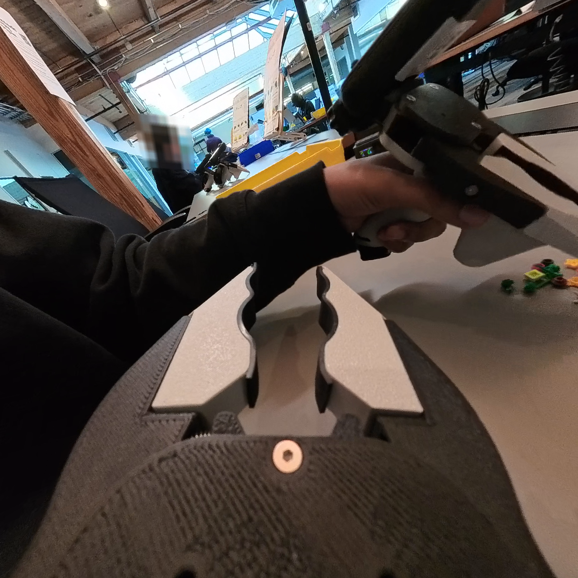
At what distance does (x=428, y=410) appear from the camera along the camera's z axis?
6.2cm

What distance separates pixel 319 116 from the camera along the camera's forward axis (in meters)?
3.85

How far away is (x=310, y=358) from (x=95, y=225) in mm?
287

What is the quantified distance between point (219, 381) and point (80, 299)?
0.862 feet

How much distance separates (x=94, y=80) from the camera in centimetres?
464.1

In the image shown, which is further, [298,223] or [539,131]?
[539,131]

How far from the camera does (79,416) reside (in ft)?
0.67

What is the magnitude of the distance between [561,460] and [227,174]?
1.36 metres

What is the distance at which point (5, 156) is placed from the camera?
370.1cm

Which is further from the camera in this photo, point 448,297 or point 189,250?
point 189,250

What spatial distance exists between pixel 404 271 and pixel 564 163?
0.770ft

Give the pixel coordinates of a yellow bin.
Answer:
[290, 166]

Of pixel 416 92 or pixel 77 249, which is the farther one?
pixel 77 249

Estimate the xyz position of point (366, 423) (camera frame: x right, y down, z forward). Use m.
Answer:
(0.021, 0.036, 0.065)

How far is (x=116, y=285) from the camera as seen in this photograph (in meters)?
0.25

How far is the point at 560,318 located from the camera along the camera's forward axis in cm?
15.6

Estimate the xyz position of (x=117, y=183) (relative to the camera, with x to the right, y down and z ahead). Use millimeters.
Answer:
(-1114, -683, 1573)

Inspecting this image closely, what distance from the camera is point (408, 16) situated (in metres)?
0.12
